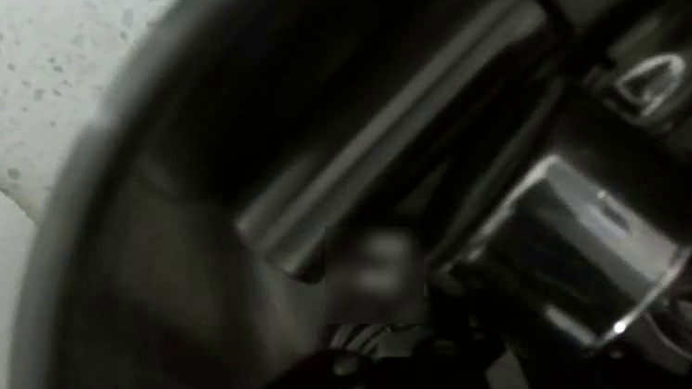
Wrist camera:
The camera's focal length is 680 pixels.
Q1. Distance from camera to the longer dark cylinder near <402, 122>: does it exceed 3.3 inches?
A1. yep

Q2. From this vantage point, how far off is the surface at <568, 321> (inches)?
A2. 5.0

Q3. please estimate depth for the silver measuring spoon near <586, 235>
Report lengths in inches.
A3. 4.8

